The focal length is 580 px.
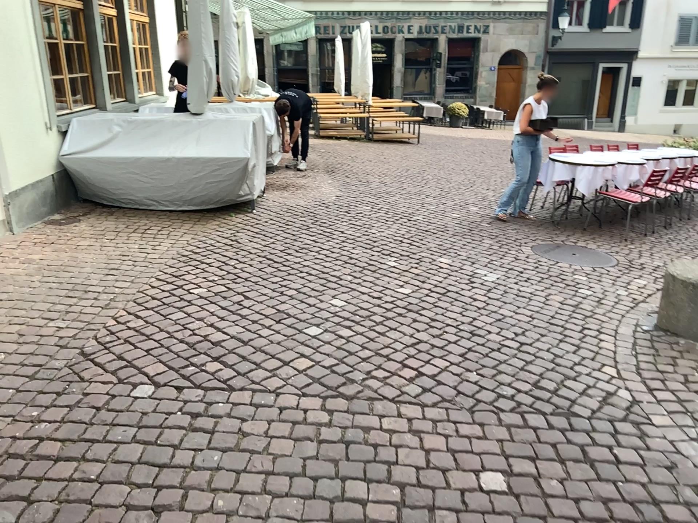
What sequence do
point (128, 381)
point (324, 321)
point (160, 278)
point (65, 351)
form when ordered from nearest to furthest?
1. point (128, 381)
2. point (65, 351)
3. point (324, 321)
4. point (160, 278)

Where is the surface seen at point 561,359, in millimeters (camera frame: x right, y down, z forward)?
(1214, 544, 3232)

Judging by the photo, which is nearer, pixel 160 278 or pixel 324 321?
pixel 324 321

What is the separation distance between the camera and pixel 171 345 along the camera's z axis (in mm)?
3084

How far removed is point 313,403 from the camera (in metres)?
2.61

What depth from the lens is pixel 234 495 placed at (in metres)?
1.98

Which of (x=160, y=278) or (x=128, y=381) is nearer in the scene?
(x=128, y=381)

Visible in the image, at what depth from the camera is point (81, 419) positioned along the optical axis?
7.87ft

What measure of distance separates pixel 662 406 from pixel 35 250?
14.5 feet

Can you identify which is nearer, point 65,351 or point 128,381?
point 128,381

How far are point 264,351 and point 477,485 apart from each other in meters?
1.36

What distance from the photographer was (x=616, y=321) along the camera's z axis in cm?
388

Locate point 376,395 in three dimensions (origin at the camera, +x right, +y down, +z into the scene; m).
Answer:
(0.15, 0.62, 2.71)

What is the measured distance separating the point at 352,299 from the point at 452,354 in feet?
3.00

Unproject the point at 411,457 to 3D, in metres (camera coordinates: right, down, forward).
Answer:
(0.27, 0.76, 2.26)

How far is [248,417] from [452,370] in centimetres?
110

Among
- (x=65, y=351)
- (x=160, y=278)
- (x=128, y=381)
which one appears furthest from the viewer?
(x=160, y=278)

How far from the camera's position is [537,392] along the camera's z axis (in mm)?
2840

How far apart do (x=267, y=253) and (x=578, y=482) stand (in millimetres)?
3096

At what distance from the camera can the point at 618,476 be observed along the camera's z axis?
7.27 feet

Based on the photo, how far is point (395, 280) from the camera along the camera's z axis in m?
4.30

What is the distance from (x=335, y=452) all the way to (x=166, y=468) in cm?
63

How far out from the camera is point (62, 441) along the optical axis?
7.41 ft
